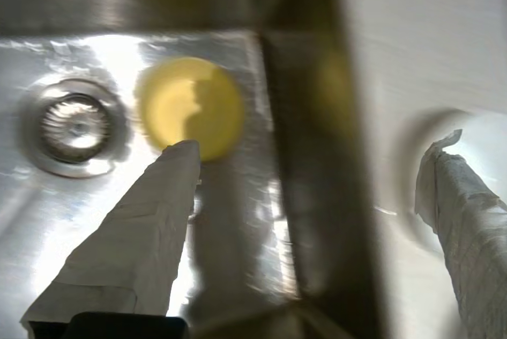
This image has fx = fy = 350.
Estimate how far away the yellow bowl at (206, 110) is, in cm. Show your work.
True size ≈ 13.9 cm
Endpoints: (137, 92), (244, 121)
Size in pixels = √((244 − 137)² + (121 − 92)²) = 111 px
Distance from the camera = focal length × true size / size in pixels = 350 × 13.9 / 111 = 43.8 cm
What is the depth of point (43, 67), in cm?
40.8
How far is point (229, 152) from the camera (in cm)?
46.5
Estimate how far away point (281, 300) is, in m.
0.459
